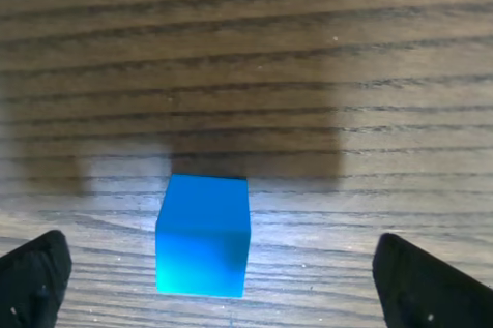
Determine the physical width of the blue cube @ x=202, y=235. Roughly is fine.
Around 1 in across.
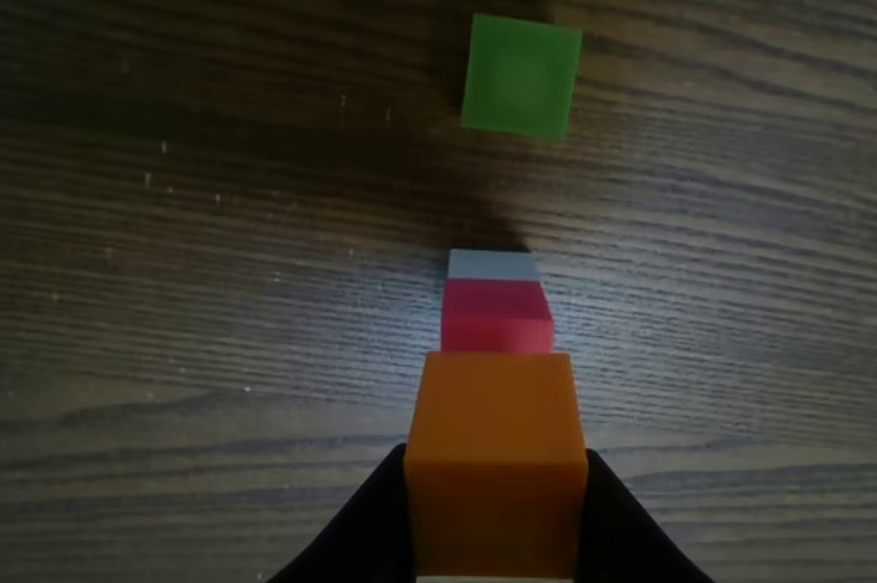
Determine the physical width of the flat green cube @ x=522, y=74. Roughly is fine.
Around 1 in across.
